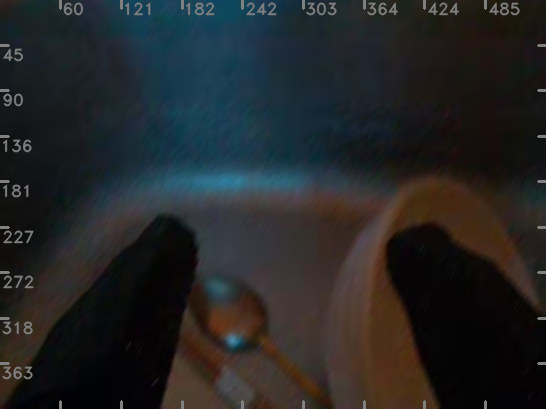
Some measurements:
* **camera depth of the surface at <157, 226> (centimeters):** 9.6
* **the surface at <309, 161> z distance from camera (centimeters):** 28.7
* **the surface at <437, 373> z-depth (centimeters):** 8.2
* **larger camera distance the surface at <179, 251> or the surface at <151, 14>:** surface at <151, 14>
